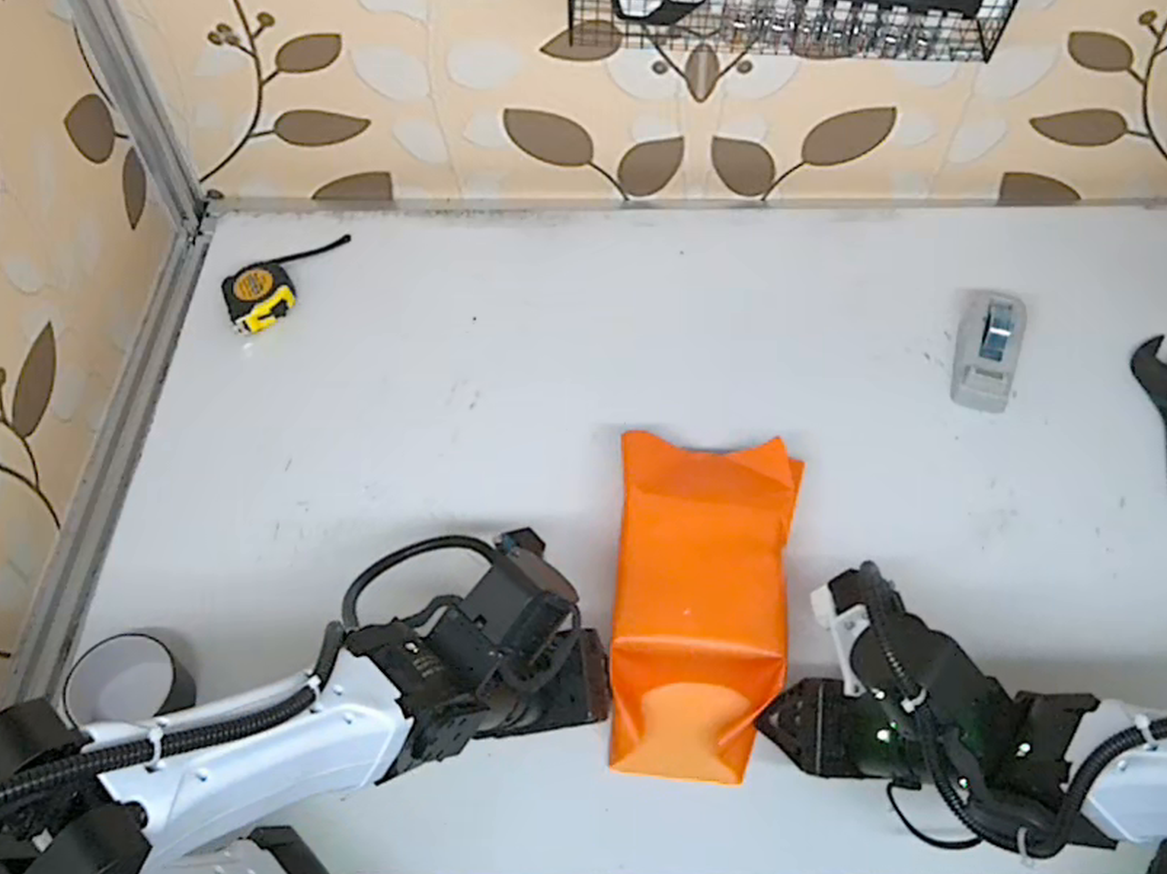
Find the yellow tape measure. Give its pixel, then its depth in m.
(255, 295), 1.102 m
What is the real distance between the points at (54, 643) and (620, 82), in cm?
75.5
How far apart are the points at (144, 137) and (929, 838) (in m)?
1.022
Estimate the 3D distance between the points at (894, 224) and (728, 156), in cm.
20.7
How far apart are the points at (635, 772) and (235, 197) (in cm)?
80.5
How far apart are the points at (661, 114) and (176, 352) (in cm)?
57.0
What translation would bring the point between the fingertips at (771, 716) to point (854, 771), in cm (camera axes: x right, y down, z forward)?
4.8, 0.5, -9.1
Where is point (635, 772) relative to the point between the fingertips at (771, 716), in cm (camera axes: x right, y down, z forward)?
-11.0, 4.0, -1.3
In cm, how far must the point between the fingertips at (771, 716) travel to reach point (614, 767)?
13.1
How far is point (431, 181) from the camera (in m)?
1.237
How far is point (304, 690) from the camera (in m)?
0.557
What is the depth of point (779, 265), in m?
1.260
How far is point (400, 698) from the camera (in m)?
0.602
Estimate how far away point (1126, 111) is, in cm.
116.7
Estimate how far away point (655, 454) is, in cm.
95.5
